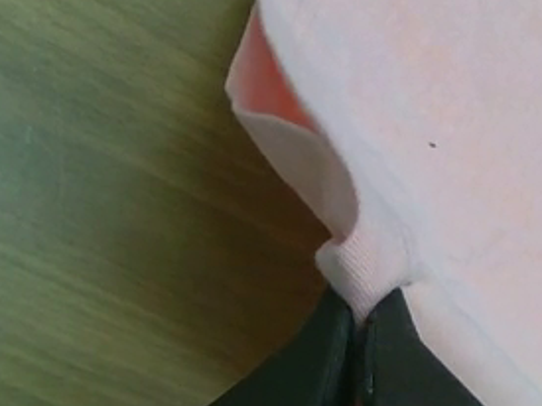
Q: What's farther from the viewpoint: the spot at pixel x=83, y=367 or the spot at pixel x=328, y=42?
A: The spot at pixel x=328, y=42 is more distant.
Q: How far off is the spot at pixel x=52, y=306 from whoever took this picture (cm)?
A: 24.1 cm, roughly.
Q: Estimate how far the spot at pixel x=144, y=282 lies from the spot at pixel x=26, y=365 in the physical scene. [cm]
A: Close to 4.1 cm.
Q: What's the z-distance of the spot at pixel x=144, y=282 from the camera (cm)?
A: Roughly 25.3 cm from the viewpoint.
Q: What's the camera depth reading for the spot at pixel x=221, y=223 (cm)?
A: Somewhere near 26.6 cm.
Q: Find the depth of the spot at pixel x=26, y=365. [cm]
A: Maybe 23.7 cm.
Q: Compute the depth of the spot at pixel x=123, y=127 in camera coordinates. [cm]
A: Close to 25.5 cm.
